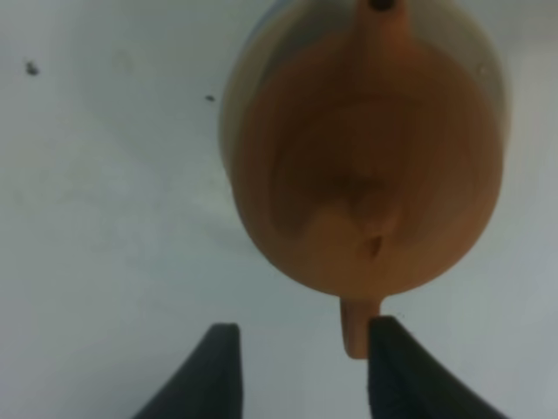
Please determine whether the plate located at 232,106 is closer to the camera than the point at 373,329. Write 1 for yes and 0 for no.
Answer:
0
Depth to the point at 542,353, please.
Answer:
The distance from the camera to the point at 542,353 is 9.9 in.
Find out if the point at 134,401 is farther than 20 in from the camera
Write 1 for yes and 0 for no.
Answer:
0
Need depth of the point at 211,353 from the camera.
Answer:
From the lens, the point at 211,353 is about 4.0 in away.
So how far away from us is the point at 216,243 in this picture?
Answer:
As far as I can tell, the point at 216,243 is 9.5 in from the camera.
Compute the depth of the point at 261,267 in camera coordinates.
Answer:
The distance from the camera to the point at 261,267 comes out to 9.7 in.
